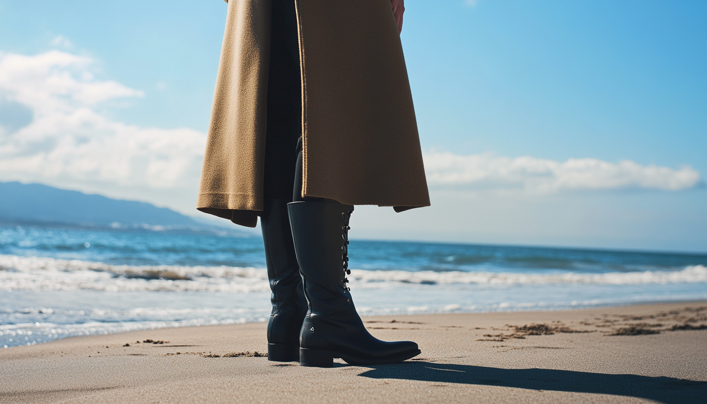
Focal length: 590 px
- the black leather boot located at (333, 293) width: 0.3 ft
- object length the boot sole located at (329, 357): 0.9 ft
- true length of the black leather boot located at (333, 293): 1.3 ft
